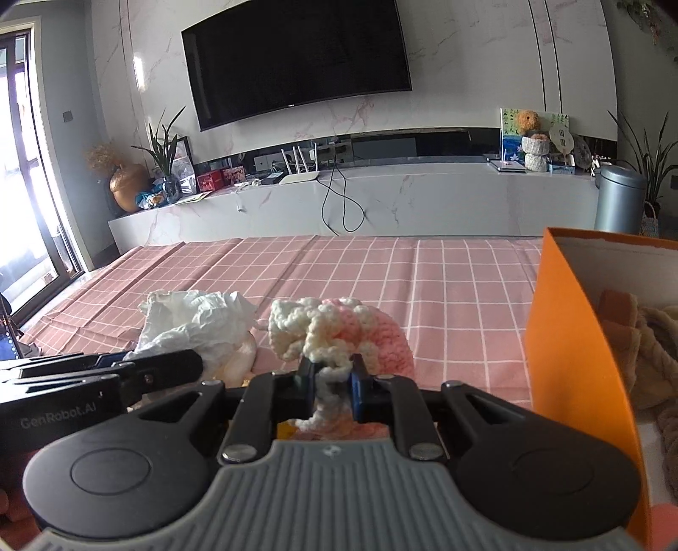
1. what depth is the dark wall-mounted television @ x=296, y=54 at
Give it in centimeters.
I'd say 119.9 centimeters.
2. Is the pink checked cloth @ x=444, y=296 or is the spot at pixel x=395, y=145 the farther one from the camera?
I think the spot at pixel x=395, y=145.
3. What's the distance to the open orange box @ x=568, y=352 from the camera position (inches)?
The open orange box @ x=568, y=352 sits about 5.7 inches away.
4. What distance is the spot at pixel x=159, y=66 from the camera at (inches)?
It's roughly 56.0 inches from the lens.
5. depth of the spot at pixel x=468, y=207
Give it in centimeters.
The camera is 127.1 centimeters from the spot at pixel x=468, y=207.
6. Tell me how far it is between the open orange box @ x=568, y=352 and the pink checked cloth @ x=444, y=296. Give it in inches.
I'd say 7.8 inches.
